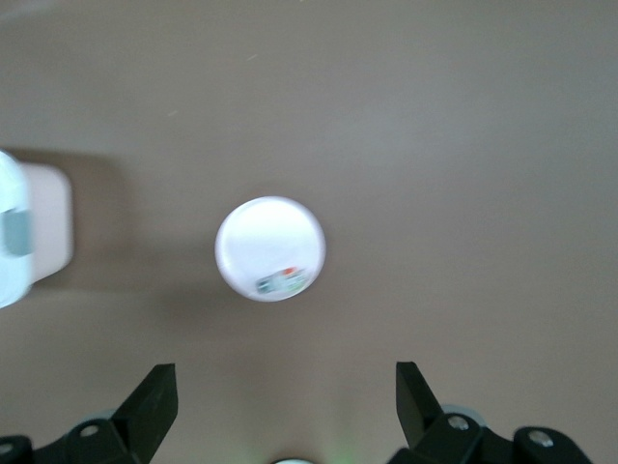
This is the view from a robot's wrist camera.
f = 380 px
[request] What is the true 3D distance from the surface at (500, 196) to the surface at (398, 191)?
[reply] about 0.178 m
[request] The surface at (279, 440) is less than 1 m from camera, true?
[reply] yes
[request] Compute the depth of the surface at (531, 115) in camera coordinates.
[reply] about 0.625 m
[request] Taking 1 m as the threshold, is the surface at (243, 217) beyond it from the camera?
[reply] no
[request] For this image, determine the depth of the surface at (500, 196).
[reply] about 0.647 m
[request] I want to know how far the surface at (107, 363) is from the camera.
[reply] about 0.723 m
